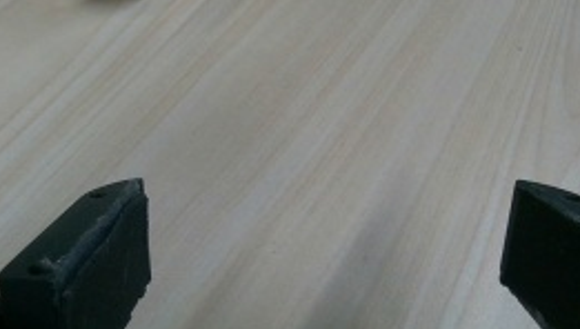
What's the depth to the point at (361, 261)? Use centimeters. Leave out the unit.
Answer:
14.2
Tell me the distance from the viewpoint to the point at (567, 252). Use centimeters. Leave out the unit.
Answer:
7.9
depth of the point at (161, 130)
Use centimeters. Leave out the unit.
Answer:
15.5
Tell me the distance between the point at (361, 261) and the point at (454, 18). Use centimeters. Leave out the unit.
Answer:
11.5
